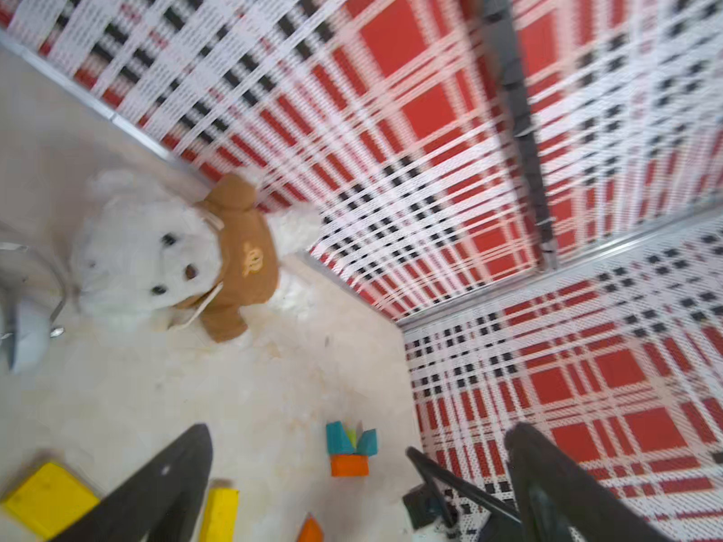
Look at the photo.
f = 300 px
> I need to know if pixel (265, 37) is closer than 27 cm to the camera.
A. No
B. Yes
A.
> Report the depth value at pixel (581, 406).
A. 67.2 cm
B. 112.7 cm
A.
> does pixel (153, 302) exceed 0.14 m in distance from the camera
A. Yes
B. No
A.
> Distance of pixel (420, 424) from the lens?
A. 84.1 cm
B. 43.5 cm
A.
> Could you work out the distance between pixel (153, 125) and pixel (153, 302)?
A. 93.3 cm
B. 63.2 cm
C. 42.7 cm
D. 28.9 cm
D.
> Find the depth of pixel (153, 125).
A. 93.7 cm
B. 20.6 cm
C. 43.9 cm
C.
